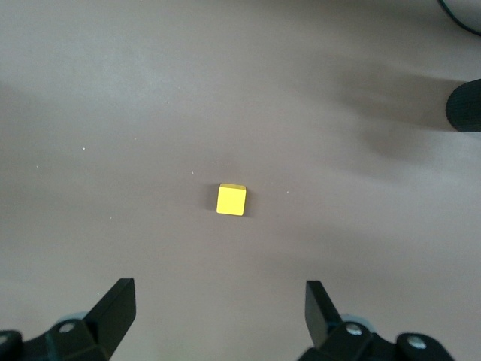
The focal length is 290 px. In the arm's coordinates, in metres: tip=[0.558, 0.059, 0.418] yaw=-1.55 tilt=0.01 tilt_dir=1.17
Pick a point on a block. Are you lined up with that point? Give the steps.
Block: at (231, 200)
Going straight down, the gripper lands at: (236, 191)
Offset right in the image: about -0.007 m
Offset up in the image: about -0.015 m
Image right, in the arm's axes = (cos(yaw), sin(yaw)) = (cos(-1.55), sin(-1.55)) = (0.021, -1.000)
Image up, in the arm's axes = (-sin(yaw), cos(yaw)) = (1.000, 0.021)
Move = offset right * image right + offset up * image up = -0.007 * (0.021, -1.000) + (-0.015) * (1.000, 0.021) = (-0.015, 0.007) m
Goal = tip + move = (0.558, 0.059) + (-0.015, 0.007) = (0.543, 0.066) m
Length of the move = sqrt((-0.015)^2 + 0.007^2) = 0.017 m
Lined up (within 0.02 m)? 0.017 < 0.02, so yes
